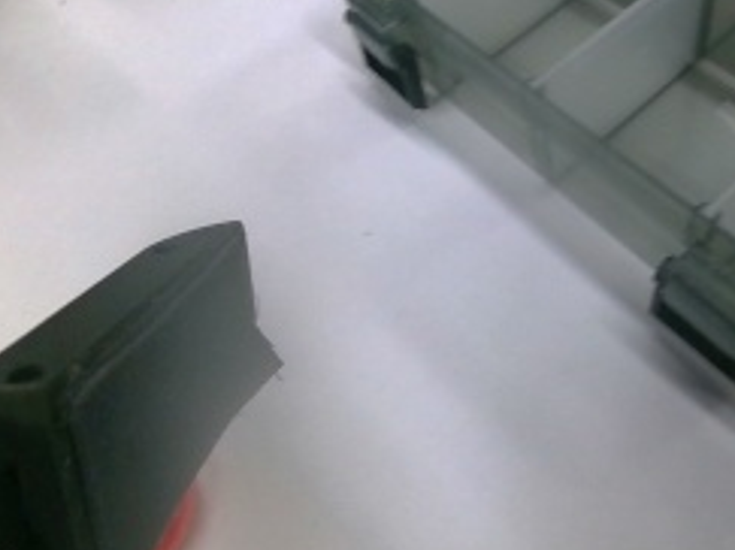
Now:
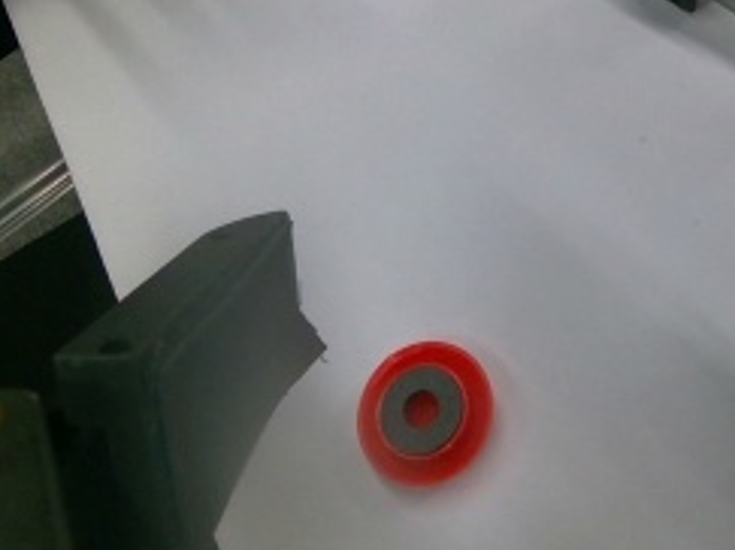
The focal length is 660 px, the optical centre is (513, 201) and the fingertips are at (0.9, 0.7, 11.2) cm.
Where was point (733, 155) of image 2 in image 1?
[443, 248]
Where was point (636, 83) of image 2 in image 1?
[370, 178]
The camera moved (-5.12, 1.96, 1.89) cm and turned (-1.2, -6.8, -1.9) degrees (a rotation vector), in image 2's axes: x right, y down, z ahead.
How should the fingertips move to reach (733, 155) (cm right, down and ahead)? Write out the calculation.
Match in image 1: (443, 248)
Lens distortion: small
With the camera's turn undone = (443, 248) rotated by (1.2, 6.8, 1.9) degrees = (520, 233)
Disparity in x = 520 - 733 = -213 px
Pixels from centre = 520 - 513 = 7 px
Depth = (focal length * move right - pixels from centre * move ahead) / disparity = (660 * (-5.12) - 7 * 1.89) / (-213) = (-3379.2 - 13.23) / (-213) = -3392.43 / (-213) = 15.9 cm
Right of the camera = (x - centre x) * depth / focal length = (733 - 513) * 15.9 / 660 = 5.3 cm
Down from the camera = (y - centre y) * depth / focal length = (155 - 201) * 15.9 / 660 = -1.1 cm
Offset = (right, down, depth) - fingertips = (5.3, -1.1, 15.9) - (0.9, 0.7, 11.2) = (4.4, -1.8, 4.7) cm
Between the fingers? no
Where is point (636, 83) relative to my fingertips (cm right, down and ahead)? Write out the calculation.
Match in image 1: (370, 178)
Lens distortion: small
With the camera's turn undone = (370, 178) rotated by (1.2, 6.8, 1.9) degrees = (451, 161)
Disparity in x = 451 - 636 = -185 px
Pixels from centre = 451 - 513 = -62 px
Depth = (focal length * move right - pixels from centre * move ahead) / disparity = (660 * (-5.12) - (-62) * 1.89) / (-185) = (-3379.2 - (-117.18)) / (-185) = -3262.02 / (-185) = 17.6 cm
Right of the camera = (x - centre x) * depth / focal length = (636 - 513) * 17.6 / 660 = 3.3 cm
Down from the camera = (y - centre y) * depth / focal length = (83 - 201) * 17.6 / 660 = -3.1 cm
Offset = (right, down, depth) - fingertips = (3.3, -3.1, 17.6) - (0.9, 0.7, 11.2) = (2.4, -3.8, 6.4) cm
Between the fingers? no
